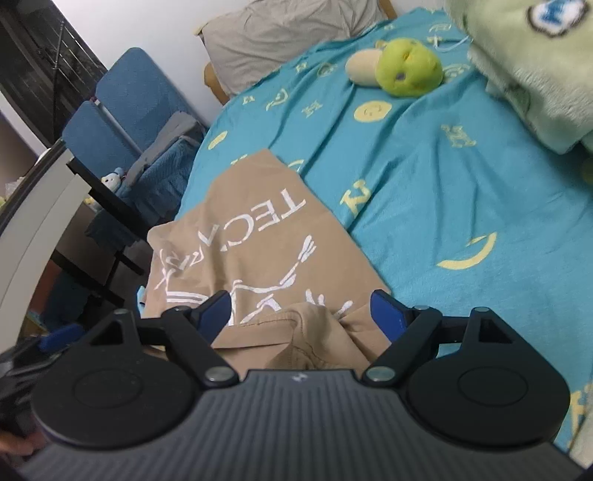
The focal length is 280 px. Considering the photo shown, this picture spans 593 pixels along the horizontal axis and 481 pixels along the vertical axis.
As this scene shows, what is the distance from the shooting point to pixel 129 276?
145.6cm

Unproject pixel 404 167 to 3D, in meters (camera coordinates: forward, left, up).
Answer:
(0.293, -0.117, 0.073)

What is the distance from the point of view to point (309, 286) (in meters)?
0.24

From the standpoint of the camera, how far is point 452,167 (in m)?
0.27

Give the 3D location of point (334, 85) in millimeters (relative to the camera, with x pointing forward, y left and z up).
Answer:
(539, -73, 318)

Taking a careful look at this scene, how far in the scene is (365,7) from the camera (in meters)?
0.72

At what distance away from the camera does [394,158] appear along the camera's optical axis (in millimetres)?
308

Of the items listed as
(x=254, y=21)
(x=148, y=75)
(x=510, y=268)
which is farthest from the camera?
(x=148, y=75)

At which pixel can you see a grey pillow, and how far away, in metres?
(281, 33), 0.783 metres

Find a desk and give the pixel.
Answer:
(44, 207)

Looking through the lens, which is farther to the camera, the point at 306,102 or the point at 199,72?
the point at 199,72

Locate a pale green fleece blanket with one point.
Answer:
(534, 55)

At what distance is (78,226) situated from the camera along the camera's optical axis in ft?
4.28

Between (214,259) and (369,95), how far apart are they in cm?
38.9

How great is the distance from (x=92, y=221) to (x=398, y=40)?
1417mm

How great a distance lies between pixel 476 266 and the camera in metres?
0.19

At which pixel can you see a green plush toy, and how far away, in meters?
(403, 68), 0.368 meters

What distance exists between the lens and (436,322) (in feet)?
0.27

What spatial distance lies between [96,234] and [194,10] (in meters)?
1.17

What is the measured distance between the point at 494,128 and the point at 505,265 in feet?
0.69

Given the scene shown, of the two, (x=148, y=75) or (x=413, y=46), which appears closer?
(x=413, y=46)
